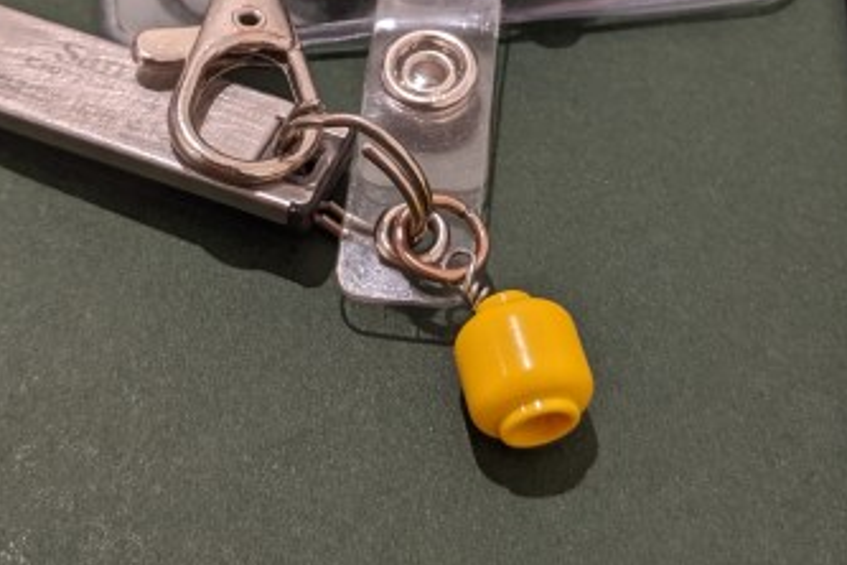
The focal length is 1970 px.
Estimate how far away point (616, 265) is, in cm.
16.0
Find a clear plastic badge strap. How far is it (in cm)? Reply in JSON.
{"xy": [426, 103], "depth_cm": 16.2}
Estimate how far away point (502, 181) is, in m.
0.165
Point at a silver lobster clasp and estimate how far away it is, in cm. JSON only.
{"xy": [235, 36], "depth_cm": 15.9}
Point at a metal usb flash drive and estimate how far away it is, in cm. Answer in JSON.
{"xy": [87, 100], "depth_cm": 16.0}
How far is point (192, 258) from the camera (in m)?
0.159
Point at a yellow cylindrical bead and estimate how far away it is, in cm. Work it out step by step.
Position in the image: (522, 370)
Edge pixels: (499, 293), (545, 444)
Apparent size = sqrt((545 - 499)^2 + (444 - 293)^2) = 158 px
Actual size: about 1.2 cm
Depth = focal length * actual size / apparent size = 1970 * 1.2 / 158 = 15.0 cm
